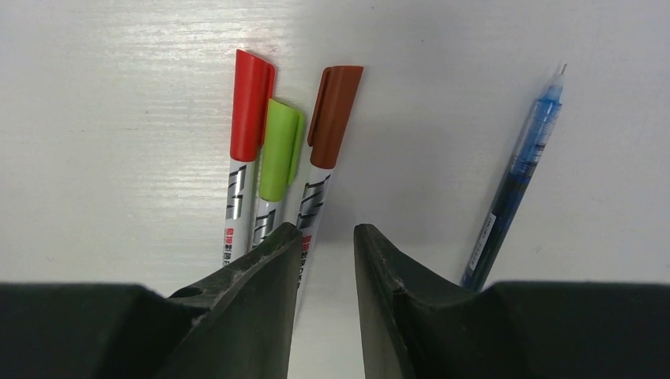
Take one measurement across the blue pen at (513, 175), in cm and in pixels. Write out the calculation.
Real size ≈ 1.0 cm
Endpoints: (505, 172), (528, 182)
Size in the image = √((528 − 505)² + (182 − 172)²) = 25 px
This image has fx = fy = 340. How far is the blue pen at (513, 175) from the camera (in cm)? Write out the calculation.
Depth = focal length × real size / size in the image = 340 × 1.0 / 25 = 13.6 cm
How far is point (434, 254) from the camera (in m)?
0.17
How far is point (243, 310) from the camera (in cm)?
5.7
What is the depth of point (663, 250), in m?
0.17
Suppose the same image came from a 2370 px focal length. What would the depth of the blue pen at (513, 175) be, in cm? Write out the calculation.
Depth = focal length × real size / size in the image = 2370 × 1.0 / 25 = 94.8 cm
